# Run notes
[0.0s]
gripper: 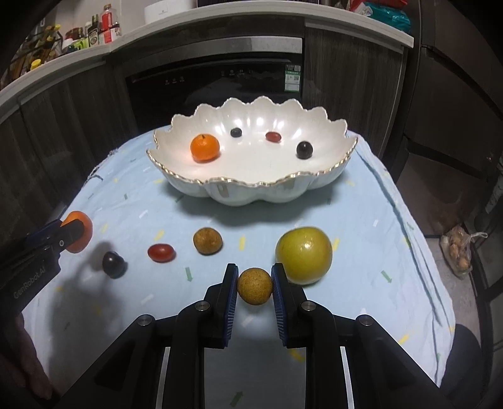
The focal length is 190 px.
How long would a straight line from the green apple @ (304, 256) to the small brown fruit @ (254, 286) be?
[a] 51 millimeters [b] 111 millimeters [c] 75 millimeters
[a]

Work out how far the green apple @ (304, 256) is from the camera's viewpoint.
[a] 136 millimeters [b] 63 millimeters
[a]

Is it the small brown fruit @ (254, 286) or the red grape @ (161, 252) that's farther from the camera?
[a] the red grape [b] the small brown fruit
[a]

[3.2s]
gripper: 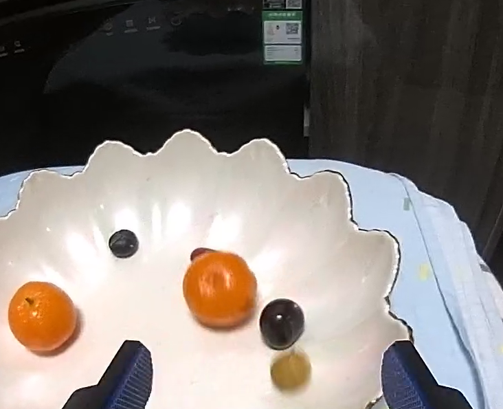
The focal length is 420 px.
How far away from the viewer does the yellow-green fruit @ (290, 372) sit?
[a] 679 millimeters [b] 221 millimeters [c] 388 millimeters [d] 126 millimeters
[b]

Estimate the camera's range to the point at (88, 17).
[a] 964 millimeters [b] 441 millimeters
[b]

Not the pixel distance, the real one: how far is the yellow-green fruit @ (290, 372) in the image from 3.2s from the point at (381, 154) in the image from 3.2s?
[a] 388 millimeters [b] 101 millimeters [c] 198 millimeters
[a]

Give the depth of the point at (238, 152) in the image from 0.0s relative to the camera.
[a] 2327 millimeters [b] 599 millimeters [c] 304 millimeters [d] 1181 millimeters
[c]

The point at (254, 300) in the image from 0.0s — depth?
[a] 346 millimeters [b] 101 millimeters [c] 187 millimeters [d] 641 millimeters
[b]

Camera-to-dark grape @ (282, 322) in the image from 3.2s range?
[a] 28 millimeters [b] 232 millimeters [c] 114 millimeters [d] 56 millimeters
[b]

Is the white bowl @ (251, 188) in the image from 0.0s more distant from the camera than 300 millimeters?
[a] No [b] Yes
[a]

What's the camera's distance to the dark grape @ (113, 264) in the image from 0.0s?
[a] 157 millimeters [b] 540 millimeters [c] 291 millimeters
[a]

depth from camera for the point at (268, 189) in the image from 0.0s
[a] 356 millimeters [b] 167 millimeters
[b]

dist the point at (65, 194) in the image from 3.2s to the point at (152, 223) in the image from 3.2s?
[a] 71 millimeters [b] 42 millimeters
[a]

